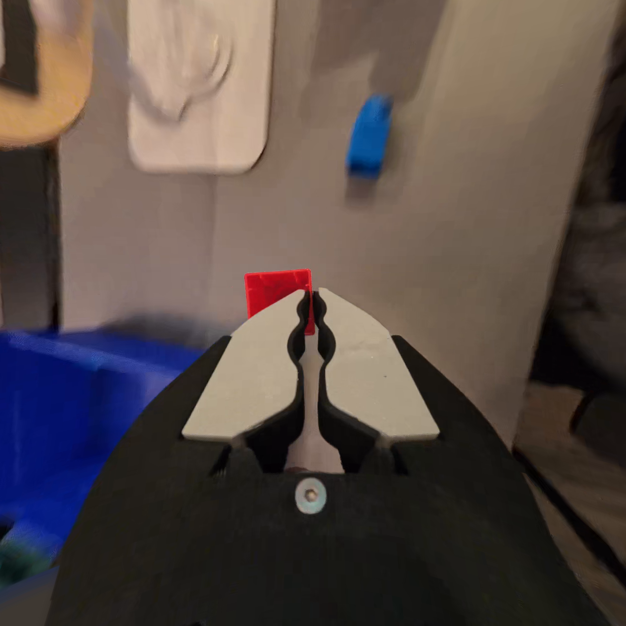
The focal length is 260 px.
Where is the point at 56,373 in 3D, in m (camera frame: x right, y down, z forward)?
(-0.315, 0.075, 0.323)

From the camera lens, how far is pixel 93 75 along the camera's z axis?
0.310m

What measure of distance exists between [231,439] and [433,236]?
267 mm

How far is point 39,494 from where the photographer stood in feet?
1.031

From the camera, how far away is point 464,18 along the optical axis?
0.766 ft

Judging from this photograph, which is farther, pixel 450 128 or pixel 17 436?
pixel 17 436

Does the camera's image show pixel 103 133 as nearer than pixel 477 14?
No

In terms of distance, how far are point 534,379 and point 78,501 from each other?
626 mm

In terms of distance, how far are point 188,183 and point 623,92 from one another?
0.455 meters

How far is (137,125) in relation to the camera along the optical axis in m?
0.303

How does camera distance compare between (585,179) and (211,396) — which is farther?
(585,179)

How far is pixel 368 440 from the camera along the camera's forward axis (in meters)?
0.064

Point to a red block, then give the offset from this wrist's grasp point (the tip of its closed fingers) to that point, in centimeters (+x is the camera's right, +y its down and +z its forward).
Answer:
(271, 293), offset (-2.2, 0.0, -0.4)

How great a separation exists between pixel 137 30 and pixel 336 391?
0.442 metres

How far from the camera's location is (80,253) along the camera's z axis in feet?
1.133

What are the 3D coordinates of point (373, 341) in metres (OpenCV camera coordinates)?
(0.021, 0.010, 0.091)

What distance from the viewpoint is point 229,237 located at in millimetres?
304

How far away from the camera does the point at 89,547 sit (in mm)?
45
